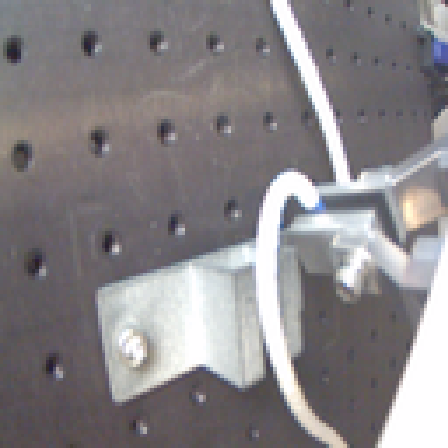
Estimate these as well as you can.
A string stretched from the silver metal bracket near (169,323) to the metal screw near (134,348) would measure 1.6 cm.
